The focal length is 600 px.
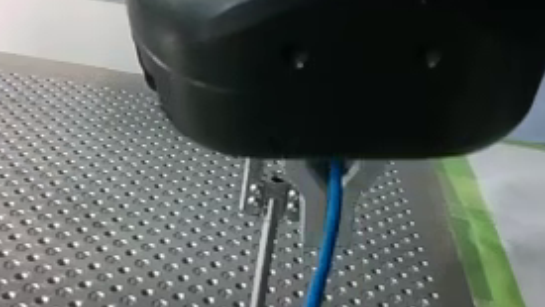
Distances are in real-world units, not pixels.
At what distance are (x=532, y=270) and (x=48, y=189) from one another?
0.398 meters

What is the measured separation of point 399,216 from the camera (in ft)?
1.739

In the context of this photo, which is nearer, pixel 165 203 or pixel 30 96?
pixel 165 203

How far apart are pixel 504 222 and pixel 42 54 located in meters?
0.970

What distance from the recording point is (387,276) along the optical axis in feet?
1.457

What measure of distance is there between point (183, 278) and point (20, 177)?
179 millimetres

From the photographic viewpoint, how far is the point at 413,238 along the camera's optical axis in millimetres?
499

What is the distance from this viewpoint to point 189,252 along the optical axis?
1.427 ft

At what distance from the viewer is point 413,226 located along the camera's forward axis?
518 millimetres

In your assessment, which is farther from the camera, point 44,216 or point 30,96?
point 30,96

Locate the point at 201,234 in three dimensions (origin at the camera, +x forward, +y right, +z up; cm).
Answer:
(45.9, -5.5, -6.2)

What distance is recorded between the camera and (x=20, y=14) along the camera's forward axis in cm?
118.3

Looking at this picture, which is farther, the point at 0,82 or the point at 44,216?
the point at 0,82

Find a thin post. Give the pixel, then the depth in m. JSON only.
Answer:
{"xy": [256, 282], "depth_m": 0.317}

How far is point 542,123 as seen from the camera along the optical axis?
802 mm

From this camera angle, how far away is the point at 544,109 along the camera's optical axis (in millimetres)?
824

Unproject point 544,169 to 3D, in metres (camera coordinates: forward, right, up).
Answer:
(0.691, 0.312, -0.018)

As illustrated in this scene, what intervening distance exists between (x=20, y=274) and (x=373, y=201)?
0.304m

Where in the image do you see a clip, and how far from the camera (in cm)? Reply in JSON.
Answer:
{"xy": [272, 187], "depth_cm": 29.0}
